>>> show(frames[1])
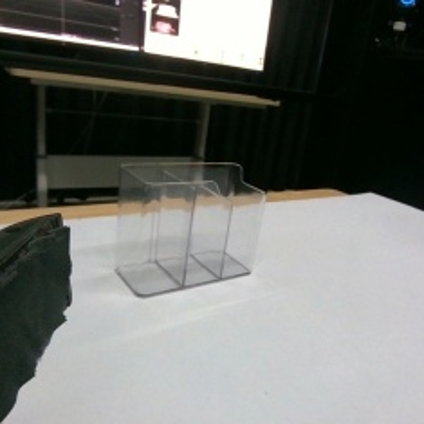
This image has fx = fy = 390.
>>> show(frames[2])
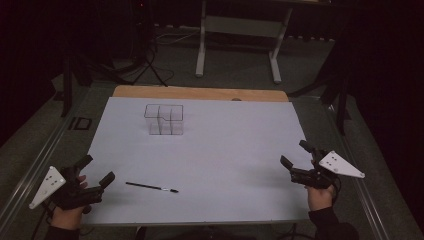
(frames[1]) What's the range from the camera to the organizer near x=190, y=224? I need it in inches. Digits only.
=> 12.7
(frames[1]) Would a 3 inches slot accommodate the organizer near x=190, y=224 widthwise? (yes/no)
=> no
